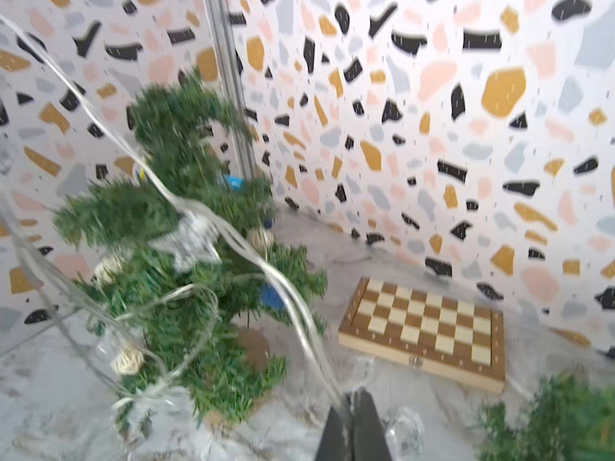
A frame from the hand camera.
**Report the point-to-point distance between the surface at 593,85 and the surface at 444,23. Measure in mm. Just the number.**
205

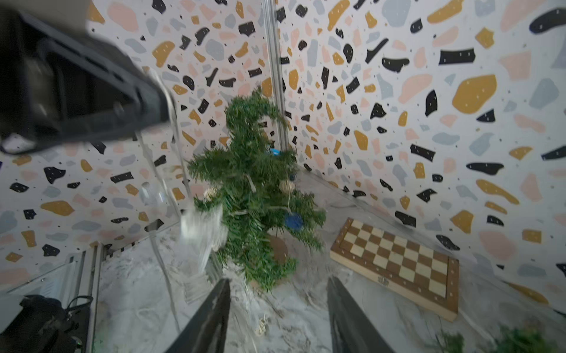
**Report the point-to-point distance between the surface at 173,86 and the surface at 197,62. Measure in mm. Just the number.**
103

